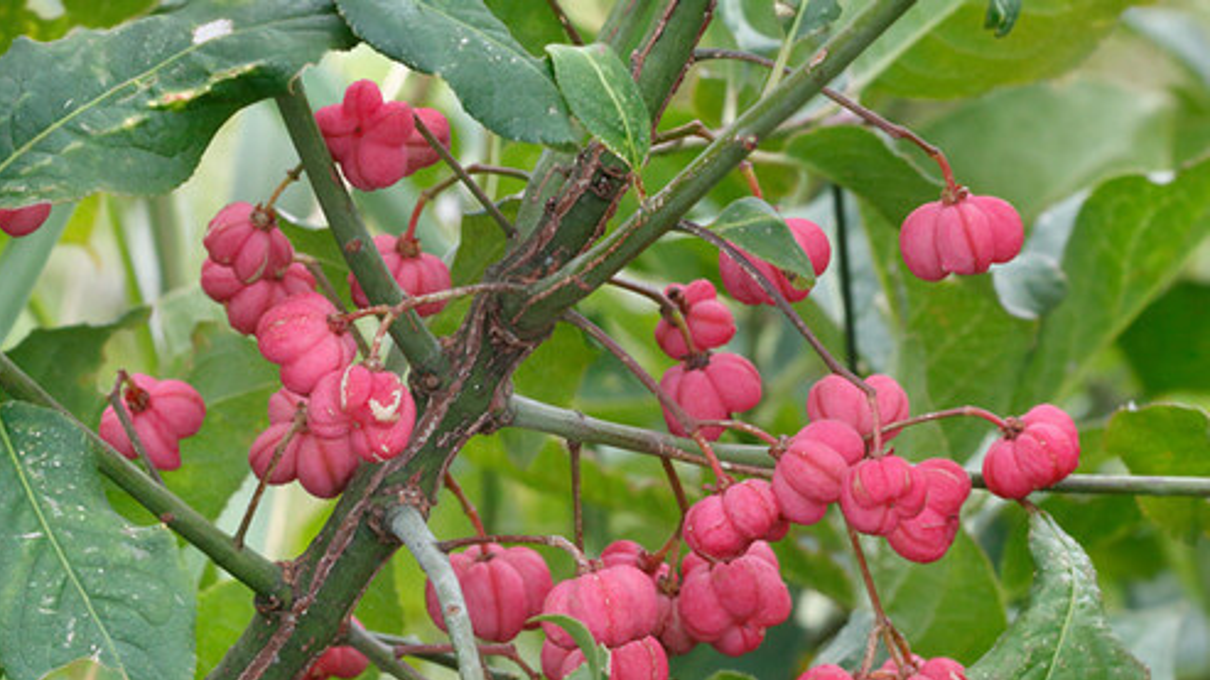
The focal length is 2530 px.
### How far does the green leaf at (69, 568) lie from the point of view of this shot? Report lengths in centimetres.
~25.6cm

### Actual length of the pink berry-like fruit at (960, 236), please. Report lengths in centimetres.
~1.4cm

